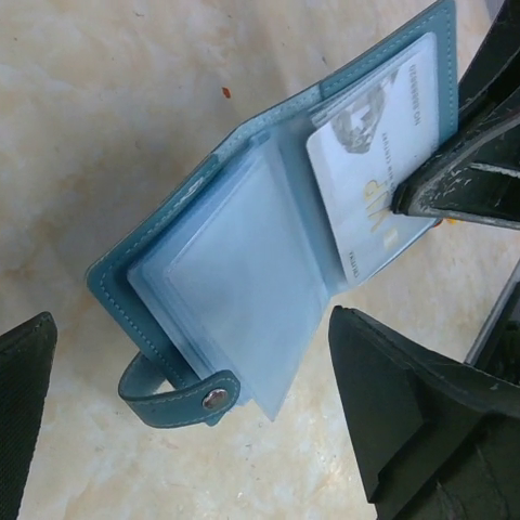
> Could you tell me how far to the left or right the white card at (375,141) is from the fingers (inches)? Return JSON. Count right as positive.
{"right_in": 2.5}
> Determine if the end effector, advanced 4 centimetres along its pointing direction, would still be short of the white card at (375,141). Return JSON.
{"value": true}
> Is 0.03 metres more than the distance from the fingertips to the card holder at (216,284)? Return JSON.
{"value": true}
